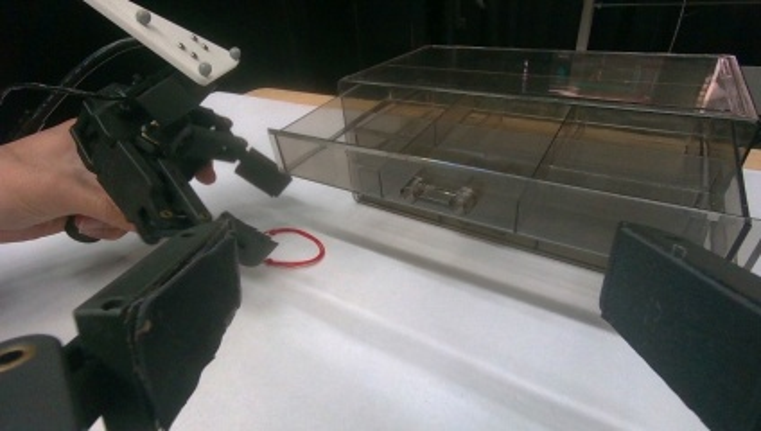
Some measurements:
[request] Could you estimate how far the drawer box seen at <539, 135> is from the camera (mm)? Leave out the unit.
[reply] 222
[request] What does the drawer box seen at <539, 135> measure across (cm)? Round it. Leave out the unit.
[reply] 23
